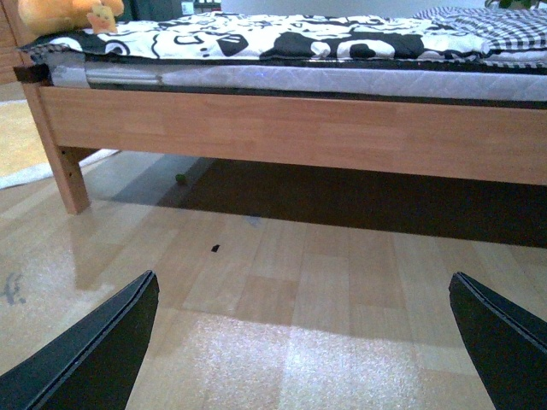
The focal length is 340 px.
From this vantage point, how far off is the side rail seen at column 300, row 137 (millimeters)? Roughly is fine.
Somewhere near 877 millimeters.
From this vantage point, how far off is the surface at column 186, row 363 (millimeters)? Roughly is fine.
Somewhere near 657 millimeters.
From this vantage point, how far off is the surface at column 239, row 369 (millimeters)? Roughly is fine.
Somewhere near 648 millimeters.
From this vantage point, how far off is the surface at column 106, row 346 (millimeters)? Roughly is fine.
Somewhere near 74 millimeters.
